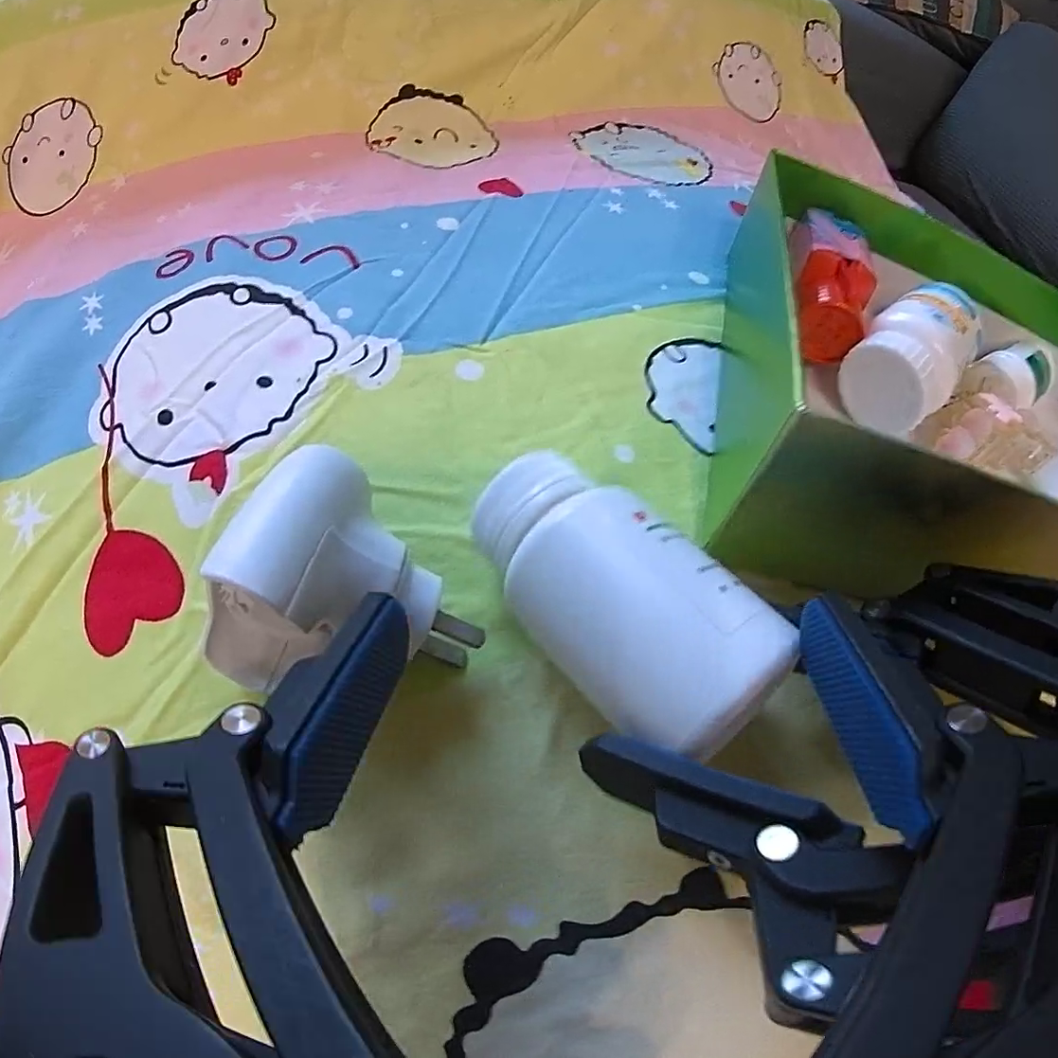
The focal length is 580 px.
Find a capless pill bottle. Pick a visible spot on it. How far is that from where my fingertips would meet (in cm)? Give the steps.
Where the fingertips would meet: pixel (611, 598), depth ≈ 13.1 cm
Capless pill bottle: pixel (644, 600), depth ≈ 11.9 cm
Ahead = object depth - fingertip depth = 11.9 - 13.1 = -1.2 cm
Right of the fingertips ≈ 0.7 cm
Down from the fingertips ≈ -0.3 cm
Straight-line distance = √(ahead² + right² + down²) = √((-1.2)² + 0.7² + (-0.3)²) = 1.4 cm
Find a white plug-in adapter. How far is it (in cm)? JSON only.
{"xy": [317, 557], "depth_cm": 11.0}
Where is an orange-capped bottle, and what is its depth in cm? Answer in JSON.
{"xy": [838, 292], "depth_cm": 23.6}
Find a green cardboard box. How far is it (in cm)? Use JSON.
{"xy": [800, 443], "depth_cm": 13.7}
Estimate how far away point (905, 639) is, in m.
0.13
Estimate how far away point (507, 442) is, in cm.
19.8
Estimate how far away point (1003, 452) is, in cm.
22.4
